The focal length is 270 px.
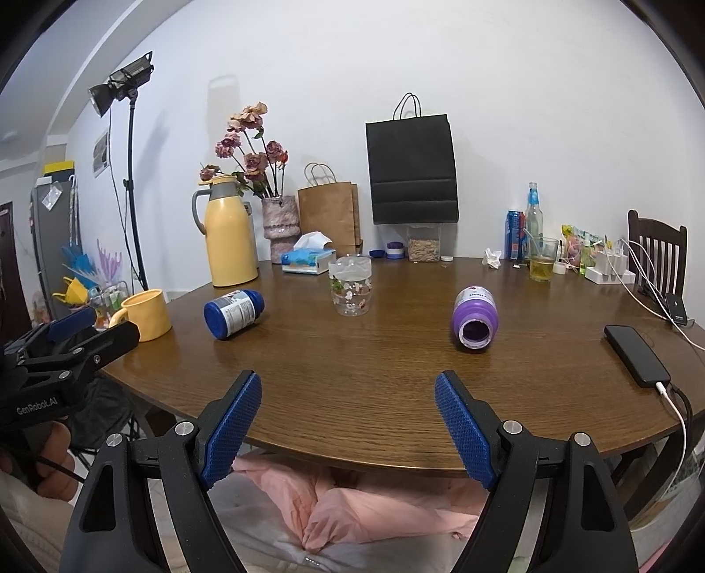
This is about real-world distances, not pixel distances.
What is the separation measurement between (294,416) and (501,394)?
8.12 inches

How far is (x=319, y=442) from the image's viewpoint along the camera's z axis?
0.204 metres

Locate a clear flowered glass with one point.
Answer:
(350,287)

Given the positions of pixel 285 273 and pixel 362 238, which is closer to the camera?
pixel 285 273

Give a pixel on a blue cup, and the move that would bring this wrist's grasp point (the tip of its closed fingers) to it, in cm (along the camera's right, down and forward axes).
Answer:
(234, 313), offset (-17.6, -1.3, 26.0)

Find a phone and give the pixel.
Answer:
(637, 355)

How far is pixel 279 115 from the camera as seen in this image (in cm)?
82.8

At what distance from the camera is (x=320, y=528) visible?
23.5 centimetres

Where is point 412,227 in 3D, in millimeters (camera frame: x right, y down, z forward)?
(186, -207, 761)

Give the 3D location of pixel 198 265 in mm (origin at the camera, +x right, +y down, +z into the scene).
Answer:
(-733, -162, 1169)

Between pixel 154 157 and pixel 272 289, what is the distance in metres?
1.213

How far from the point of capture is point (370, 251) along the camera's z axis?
0.907 metres

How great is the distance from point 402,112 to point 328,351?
797 mm

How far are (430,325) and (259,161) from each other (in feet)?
2.279

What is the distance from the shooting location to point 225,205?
646mm

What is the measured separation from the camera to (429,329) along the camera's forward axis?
0.384 meters

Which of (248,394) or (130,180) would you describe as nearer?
(248,394)

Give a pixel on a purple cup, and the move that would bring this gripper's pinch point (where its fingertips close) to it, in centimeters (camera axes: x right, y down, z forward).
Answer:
[475,323], offset (15.5, -0.6, 17.9)

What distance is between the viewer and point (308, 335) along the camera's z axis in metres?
0.396

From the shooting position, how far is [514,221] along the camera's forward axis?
70.9 centimetres

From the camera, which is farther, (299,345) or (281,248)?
(281,248)
